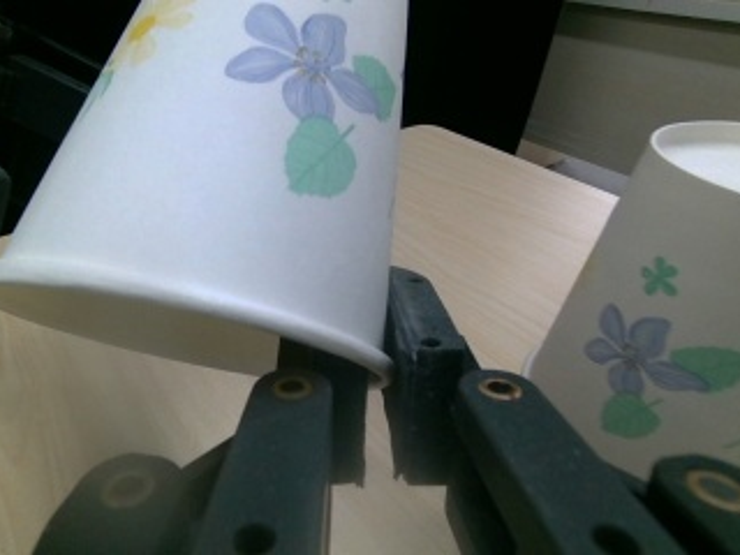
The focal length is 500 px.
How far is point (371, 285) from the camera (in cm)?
8.4
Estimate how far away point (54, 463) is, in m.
0.249
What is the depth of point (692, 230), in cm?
10.0
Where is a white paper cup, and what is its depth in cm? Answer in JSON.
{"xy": [197, 248], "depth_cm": 6.8}
